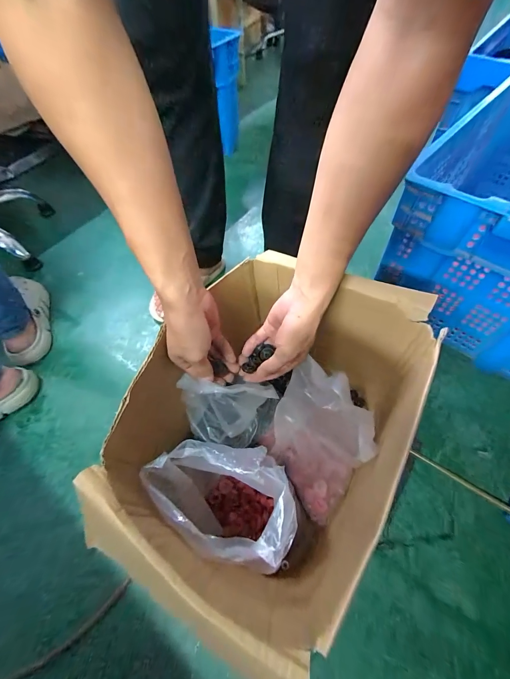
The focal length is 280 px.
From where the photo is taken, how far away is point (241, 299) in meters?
0.475

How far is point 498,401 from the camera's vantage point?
1.791 ft

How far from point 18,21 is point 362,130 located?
0.844ft

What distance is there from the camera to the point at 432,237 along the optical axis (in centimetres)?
49.5

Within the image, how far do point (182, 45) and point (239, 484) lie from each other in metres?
0.619

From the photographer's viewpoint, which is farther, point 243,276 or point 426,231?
point 426,231

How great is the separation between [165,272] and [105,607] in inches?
19.28

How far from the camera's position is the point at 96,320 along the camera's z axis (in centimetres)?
70.5

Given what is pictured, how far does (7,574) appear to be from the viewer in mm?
444

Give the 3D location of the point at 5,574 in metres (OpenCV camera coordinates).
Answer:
(-0.390, 0.367, 0.444)

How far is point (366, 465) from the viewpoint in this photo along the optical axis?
38.4 centimetres

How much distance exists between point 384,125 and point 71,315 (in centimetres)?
75.8

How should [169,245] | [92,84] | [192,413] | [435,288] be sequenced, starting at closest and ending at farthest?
[92,84] → [169,245] → [192,413] → [435,288]

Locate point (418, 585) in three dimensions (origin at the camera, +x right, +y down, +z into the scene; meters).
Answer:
(0.236, 0.356, 0.412)

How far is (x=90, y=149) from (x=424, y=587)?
658mm

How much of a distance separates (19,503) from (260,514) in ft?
1.447

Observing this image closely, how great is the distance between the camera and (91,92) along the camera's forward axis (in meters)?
0.209

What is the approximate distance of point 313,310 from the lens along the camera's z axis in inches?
13.40

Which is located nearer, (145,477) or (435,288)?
(145,477)

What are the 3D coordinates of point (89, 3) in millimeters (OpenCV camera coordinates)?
(-111, -226, 192)

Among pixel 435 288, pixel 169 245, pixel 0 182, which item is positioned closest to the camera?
pixel 169 245

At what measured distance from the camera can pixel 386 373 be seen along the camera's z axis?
17.98 inches

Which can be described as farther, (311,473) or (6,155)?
(6,155)
